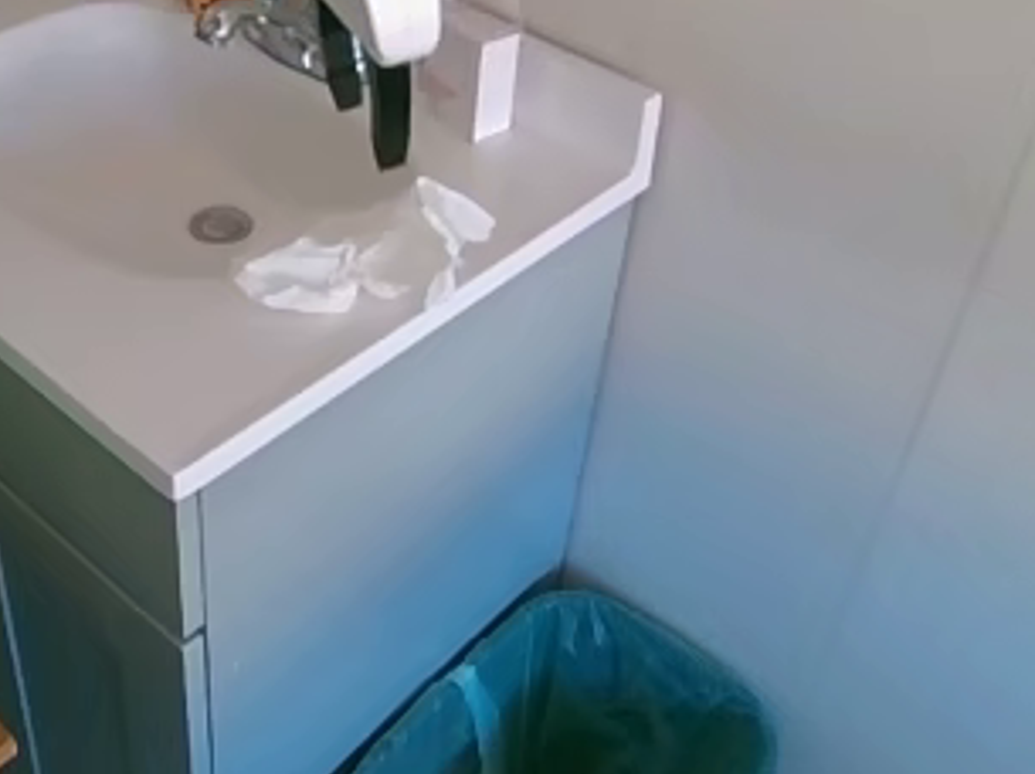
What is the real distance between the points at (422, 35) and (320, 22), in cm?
15.4
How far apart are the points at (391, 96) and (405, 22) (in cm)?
7.8
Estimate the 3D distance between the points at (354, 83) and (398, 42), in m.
0.167
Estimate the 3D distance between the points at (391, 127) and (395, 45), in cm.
9.0
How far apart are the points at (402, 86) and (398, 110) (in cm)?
1.7
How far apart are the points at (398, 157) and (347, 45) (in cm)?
9.7
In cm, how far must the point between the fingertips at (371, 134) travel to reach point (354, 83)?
4.4
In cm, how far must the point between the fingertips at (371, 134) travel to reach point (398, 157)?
4.8
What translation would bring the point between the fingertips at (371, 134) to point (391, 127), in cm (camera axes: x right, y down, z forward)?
1.2, 0.0, -5.9
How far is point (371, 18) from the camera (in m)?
0.712
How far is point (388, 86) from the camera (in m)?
0.783
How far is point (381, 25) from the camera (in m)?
0.715
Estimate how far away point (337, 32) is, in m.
0.865
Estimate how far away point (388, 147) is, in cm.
81.4
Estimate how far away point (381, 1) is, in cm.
70.9
